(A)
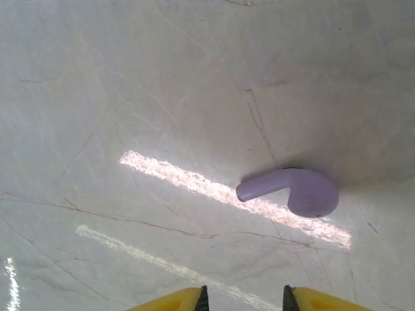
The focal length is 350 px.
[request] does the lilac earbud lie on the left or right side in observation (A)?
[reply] right
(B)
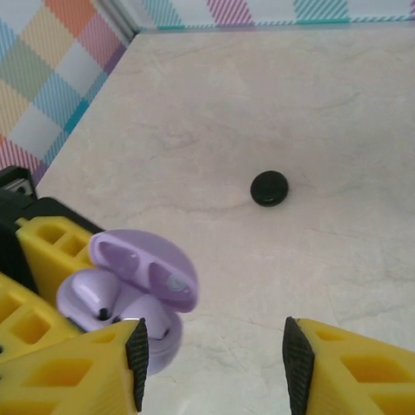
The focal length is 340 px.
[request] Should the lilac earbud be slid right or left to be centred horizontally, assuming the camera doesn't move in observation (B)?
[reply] right
